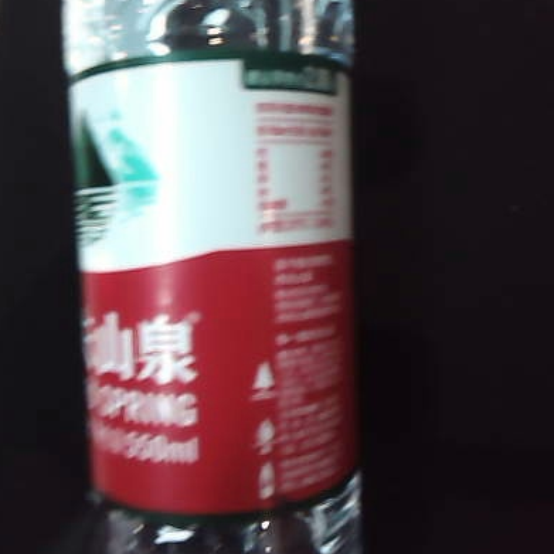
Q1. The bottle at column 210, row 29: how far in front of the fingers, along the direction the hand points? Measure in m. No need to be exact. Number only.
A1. 0.06

